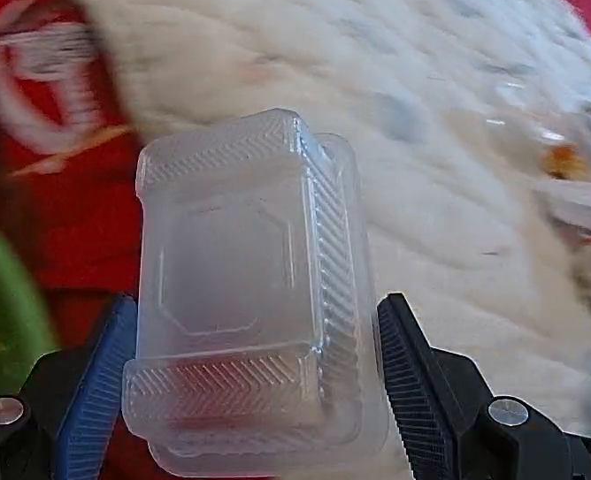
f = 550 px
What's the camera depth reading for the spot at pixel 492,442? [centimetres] The spot at pixel 492,442 sits about 7.4 centimetres away.
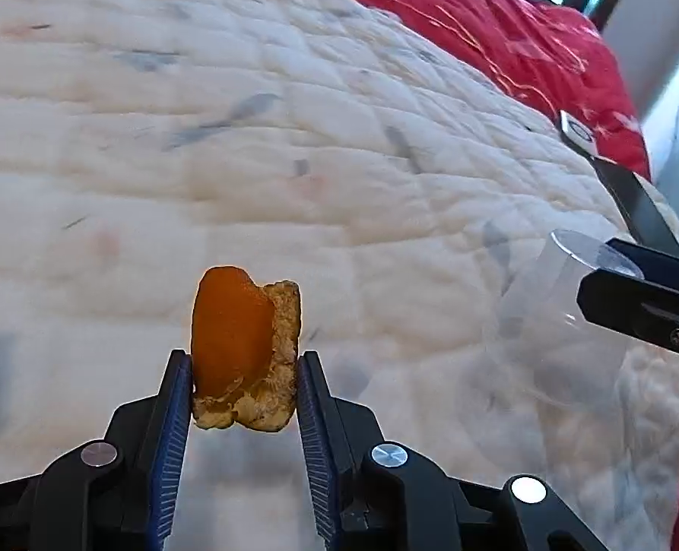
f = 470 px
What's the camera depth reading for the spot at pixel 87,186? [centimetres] The spot at pixel 87,186 sits about 22.0 centimetres away.
